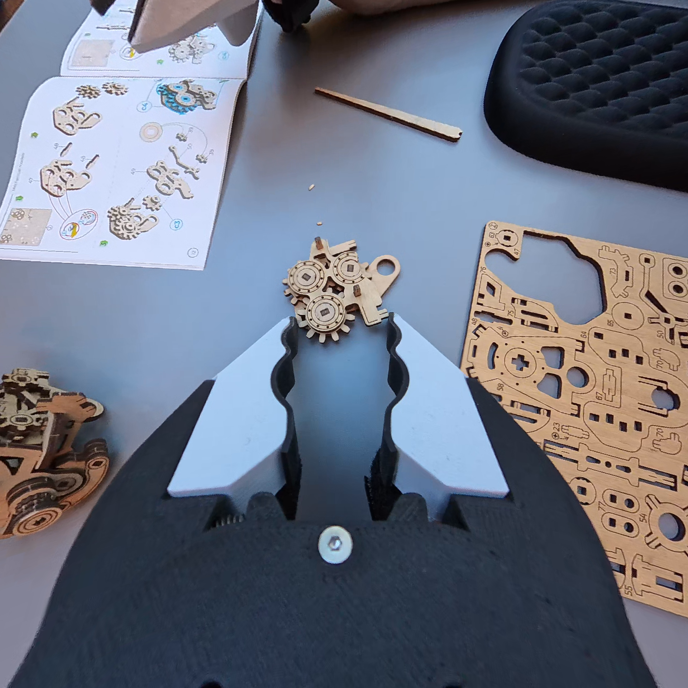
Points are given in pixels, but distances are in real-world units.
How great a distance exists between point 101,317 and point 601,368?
0.263 m

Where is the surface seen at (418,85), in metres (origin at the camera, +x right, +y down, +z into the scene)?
(0.051, -0.178, 0.199)

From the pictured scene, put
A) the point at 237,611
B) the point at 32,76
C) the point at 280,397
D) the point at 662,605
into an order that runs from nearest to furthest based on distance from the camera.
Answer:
the point at 237,611 → the point at 280,397 → the point at 662,605 → the point at 32,76

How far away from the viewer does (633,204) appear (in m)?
0.167

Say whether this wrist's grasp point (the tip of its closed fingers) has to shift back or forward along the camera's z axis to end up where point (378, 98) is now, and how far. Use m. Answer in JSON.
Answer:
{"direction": "forward", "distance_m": 0.045}

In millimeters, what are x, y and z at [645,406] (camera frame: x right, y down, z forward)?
(142, 29, 135)

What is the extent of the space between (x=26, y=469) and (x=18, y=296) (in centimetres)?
11.6

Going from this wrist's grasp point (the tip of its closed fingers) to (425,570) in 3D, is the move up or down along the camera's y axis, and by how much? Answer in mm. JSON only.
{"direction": "down", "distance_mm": 51}

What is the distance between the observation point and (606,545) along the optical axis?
0.398ft

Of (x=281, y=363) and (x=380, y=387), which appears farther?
(x=380, y=387)

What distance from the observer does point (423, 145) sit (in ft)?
0.609

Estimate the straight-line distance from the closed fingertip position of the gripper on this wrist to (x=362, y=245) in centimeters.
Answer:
4.7

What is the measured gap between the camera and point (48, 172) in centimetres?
18.8

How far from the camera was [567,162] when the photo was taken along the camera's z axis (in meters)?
0.174

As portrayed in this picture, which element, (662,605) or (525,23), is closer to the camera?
(662,605)

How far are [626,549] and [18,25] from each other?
52.4 centimetres

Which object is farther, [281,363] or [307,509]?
[307,509]

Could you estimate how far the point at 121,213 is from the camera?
7.06 inches

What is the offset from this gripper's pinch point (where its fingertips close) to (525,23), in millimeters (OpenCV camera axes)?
(117, -192, 34)

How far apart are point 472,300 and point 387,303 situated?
4.5 cm

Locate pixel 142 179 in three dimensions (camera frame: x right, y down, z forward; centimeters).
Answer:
(-12.8, -10.5, 18.4)

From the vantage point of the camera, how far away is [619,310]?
148 millimetres

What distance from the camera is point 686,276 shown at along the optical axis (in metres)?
0.152

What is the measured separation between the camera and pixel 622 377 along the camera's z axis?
140 millimetres

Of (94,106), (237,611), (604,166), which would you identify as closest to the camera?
(237,611)

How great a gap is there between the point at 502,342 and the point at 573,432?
0.051m

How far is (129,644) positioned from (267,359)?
72 mm
